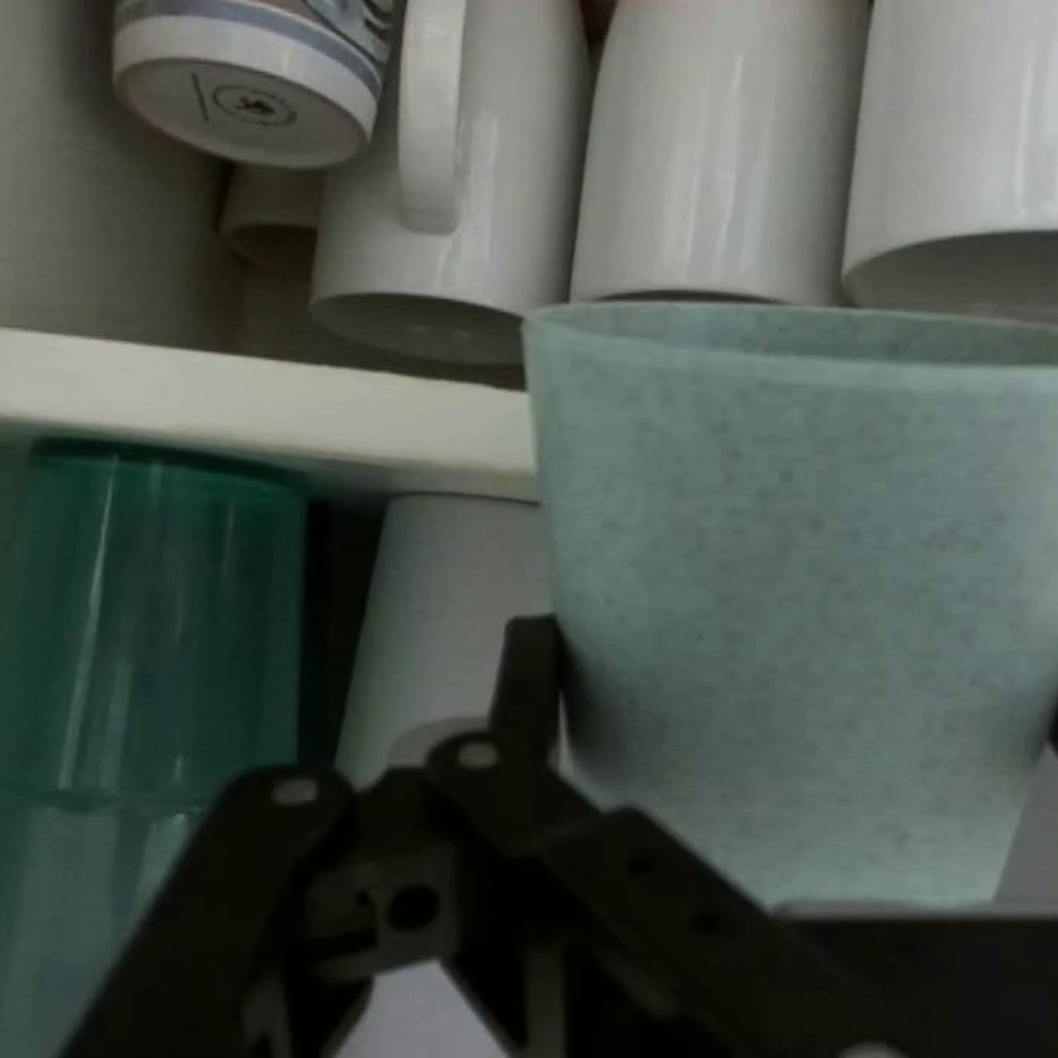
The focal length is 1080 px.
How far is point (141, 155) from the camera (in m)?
0.350
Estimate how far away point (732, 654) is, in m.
0.130
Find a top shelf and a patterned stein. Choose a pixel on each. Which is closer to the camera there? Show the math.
Top shelf: at (177, 410), depth ≈ 22.0 cm
Patterned stein: at (250, 90), depth ≈ 28.6 cm
Compare the depths: 22.0 < 28.6
Closer to the camera: top shelf
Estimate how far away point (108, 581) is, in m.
0.246
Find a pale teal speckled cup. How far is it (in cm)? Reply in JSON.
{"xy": [841, 498], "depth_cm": 11.9}
